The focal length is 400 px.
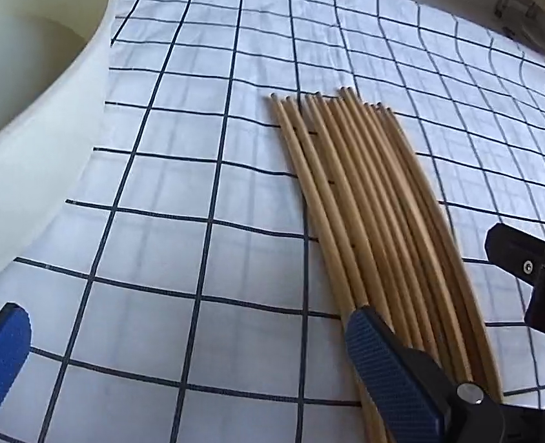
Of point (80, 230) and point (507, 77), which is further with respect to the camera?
point (507, 77)

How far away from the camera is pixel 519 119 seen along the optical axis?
326 mm

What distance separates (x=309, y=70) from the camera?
28.8 centimetres

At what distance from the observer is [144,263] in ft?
0.562

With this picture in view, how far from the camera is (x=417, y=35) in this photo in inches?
14.63

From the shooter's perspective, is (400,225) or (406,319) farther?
(400,225)

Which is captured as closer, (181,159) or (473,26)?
(181,159)

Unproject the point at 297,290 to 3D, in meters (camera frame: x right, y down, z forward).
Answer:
(0.012, 0.032, 0.181)

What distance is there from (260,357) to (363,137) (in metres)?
0.153

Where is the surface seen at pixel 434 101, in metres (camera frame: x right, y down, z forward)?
(0.141, -0.097, 0.305)

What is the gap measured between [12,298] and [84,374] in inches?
1.90

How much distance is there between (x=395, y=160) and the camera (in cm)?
24.1

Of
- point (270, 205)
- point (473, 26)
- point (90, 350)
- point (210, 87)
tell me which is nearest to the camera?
point (90, 350)

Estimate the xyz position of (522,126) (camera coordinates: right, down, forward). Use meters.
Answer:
(0.248, -0.084, 0.321)

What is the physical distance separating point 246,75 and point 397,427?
0.245m

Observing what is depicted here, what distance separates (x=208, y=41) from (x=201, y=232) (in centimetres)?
17.8

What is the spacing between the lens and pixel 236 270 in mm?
180

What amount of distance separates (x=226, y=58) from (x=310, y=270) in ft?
0.577

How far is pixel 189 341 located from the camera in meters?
0.156

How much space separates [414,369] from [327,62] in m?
0.269

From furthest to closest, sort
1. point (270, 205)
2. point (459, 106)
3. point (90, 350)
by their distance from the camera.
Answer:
1. point (459, 106)
2. point (270, 205)
3. point (90, 350)

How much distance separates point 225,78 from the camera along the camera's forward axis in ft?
0.856

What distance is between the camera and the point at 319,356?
6.50 inches
